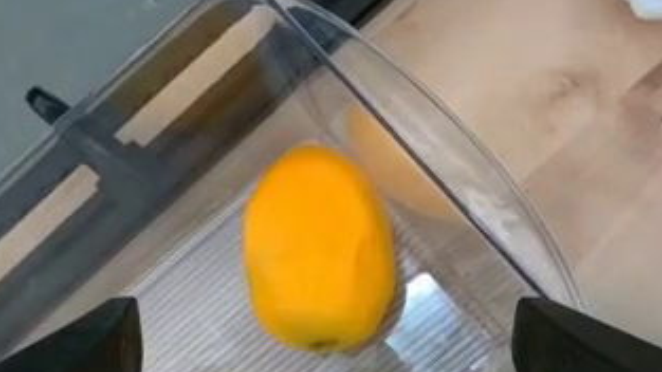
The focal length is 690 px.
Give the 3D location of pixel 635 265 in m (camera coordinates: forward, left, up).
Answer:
(0.263, -0.111, -0.030)

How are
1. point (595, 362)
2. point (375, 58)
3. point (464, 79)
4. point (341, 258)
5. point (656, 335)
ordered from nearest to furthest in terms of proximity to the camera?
point (595, 362), point (375, 58), point (341, 258), point (656, 335), point (464, 79)

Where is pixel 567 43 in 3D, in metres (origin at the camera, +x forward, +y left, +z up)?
(0.288, -0.094, 0.057)

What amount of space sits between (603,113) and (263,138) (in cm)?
13.7

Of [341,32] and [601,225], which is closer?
[341,32]

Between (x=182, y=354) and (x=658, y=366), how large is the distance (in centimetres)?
23.4

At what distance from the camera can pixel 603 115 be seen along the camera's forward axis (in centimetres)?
27.8

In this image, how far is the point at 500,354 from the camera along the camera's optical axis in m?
0.26

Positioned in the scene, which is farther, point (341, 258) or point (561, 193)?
point (561, 193)

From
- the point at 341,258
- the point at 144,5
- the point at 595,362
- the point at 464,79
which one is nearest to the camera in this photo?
the point at 595,362

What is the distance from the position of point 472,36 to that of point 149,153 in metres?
0.14

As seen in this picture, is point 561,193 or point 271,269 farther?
point 561,193

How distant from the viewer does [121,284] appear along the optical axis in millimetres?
299

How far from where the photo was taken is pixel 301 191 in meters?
0.24

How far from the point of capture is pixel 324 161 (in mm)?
242

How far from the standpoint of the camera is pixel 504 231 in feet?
0.57

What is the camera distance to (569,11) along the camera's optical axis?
29.1 centimetres

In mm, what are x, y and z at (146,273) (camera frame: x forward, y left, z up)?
(298, 83, -39)

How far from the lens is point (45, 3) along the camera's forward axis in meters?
1.39

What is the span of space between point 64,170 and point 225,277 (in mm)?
83

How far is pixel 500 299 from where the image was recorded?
10.55 inches
